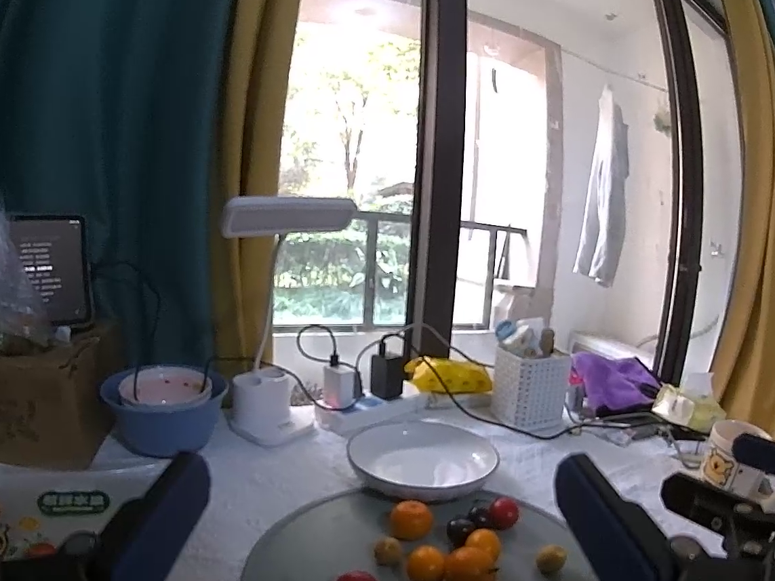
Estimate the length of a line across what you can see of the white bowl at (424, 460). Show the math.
Physical size ≈ 17.4 cm
Edge pixels: (349, 461), (499, 461)
Size in pixels = 499 - 349 = 150 px
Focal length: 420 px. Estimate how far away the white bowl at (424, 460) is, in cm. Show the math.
Depth = focal length * physical size / size in pixels = 420 * 17.4 / 150 = 48.7 cm
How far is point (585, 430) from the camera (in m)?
0.586
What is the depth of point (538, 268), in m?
2.328
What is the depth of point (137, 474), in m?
0.399
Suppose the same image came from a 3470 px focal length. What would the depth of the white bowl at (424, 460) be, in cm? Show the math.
Depth = focal length * physical size / size in pixels = 3470 * 17.4 / 150 = 402.5 cm
